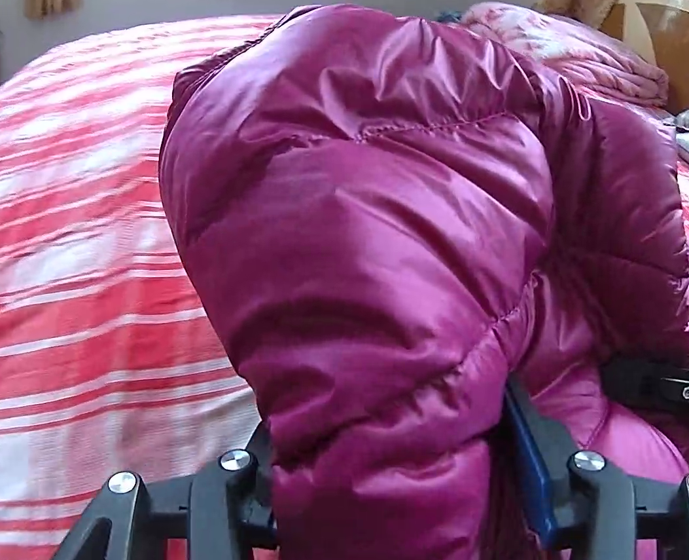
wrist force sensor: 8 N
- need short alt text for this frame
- A gripper holds a puffy, shiny magenta garment over a bed with striped covers.
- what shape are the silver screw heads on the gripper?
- round
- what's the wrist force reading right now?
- The wrist force sensor reads 8 N.
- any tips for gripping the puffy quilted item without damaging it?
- pinch gently, avoid snagging the fabric
- What's the camera depth reading for the shiny magenta puffer jacket at pixel (378, 219), in millimetres?
- 88 mm
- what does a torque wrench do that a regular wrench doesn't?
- It lets you tighten a fastener to a specific torque.
